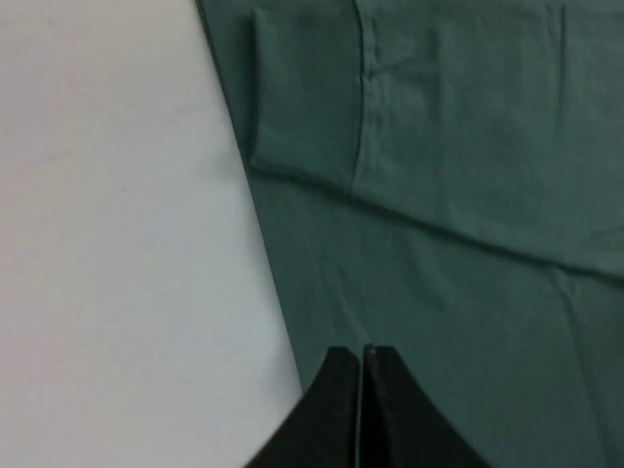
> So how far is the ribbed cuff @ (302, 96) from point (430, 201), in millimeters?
Roughly 88 mm.
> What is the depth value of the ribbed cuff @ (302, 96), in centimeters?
I'd say 31.3 cm.
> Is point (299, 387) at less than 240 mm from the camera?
nope
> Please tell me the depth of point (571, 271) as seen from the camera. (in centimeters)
The camera is 31.7 cm from point (571, 271).
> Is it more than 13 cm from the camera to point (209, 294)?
yep
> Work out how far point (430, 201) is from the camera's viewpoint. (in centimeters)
Close to 31.3 cm.
